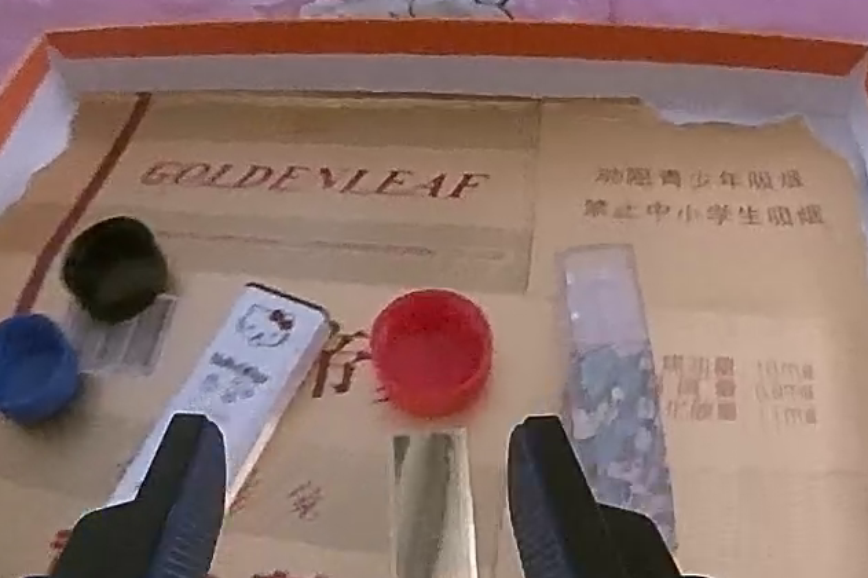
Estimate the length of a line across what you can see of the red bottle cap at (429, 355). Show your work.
Physical size: about 3.1 cm
Edges: (370, 355), (493, 355)
Apparent size = 493 - 370 = 123 px
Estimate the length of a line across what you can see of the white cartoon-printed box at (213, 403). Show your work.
Physical size: about 2.6 cm
Edges: (182, 383), (269, 439)
Apparent size = sqrt((269 - 182)^2 + (439 - 383)^2) = 103 px
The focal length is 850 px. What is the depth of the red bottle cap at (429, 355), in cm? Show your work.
Distance from the camera = focal length * physical size / apparent size = 850 * 3.1 / 123 = 21.4 cm
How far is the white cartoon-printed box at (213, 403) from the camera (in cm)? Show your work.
Distance from the camera = focal length * physical size / apparent size = 850 * 2.6 / 103 = 21.5 cm
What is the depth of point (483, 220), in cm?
25.0
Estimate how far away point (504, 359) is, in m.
0.216
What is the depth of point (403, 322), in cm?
21.4
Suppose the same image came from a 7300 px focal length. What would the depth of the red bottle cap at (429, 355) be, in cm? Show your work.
Distance from the camera = focal length * physical size / apparent size = 7300 * 3.1 / 123 = 184.0 cm
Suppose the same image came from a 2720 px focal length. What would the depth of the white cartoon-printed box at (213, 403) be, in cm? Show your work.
Distance from the camera = focal length * physical size / apparent size = 2720 * 2.6 / 103 = 68.7 cm
